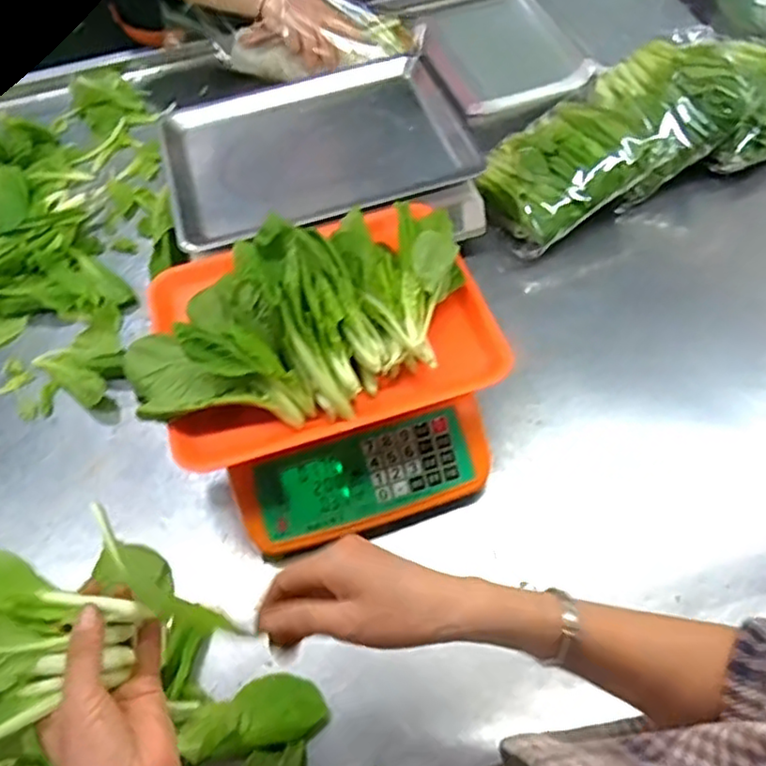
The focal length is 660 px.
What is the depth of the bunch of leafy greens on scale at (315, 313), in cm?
55.6
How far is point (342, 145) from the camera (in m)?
0.761
